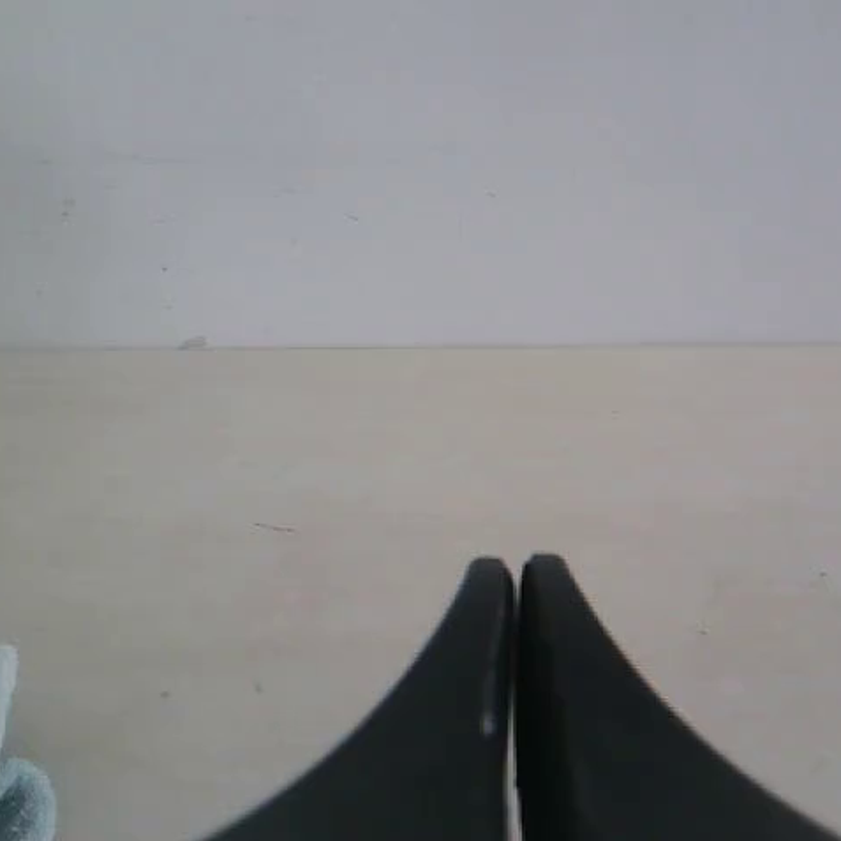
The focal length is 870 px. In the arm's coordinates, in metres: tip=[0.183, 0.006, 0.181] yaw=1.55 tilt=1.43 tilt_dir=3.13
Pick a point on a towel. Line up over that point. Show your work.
Towel: pixel (7, 797)
Spot straight below the gripper: below the picture
Error right in the picture ≈ -0.194 m
Error up in the picture ≈ 0.123 m
Picture right, in the arm's axes = (cos(yaw), sin(yaw)) = (cos(1.55), sin(1.55)) = (0.021, 1.000)
Picture up, in the arm's axes = (-sin(yaw), cos(yaw)) = (-1.000, 0.021)
Move = error right × picture right + error up × picture up = -0.194 × (0.021, 1.000) + 0.123 × (-1.000, 0.021) = (-0.127, -0.191) m
New position = tip + move = (0.183, 0.006) + (-0.127, -0.191) = (0.056, -0.185) m
Distance to move = √((-0.127)² + (-0.191)²) = 0.229 m
Already lined up (within 0.02 m)? 0.229 ≥ 0.02, so no
